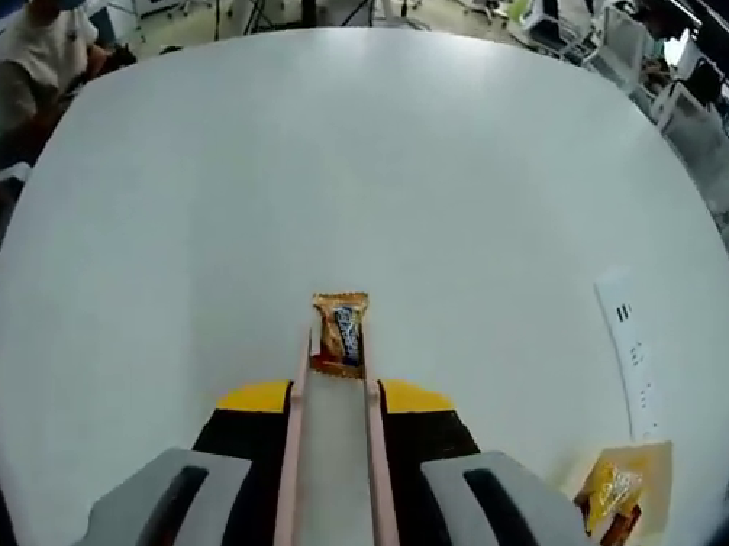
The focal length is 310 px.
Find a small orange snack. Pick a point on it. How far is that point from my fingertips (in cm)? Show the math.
Where the fingertips would meet: pixel (362, 363), depth ≈ 12.8 cm
Small orange snack: pixel (339, 358), depth ≈ 12.5 cm
Ahead = object depth − fingertip depth = 12.5 − 12.8 = -0.3 cm
Right of the fingertips ≈ -1.0 cm
Down from the fingertips ≈ -0.4 cm
Total distance = √(ahead² + right² + down²) = √((-0.3)² + (-1.0)² + (-0.4)²) = 1.1 cm
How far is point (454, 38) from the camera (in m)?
0.410
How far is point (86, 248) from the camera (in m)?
0.186
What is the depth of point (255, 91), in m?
0.288
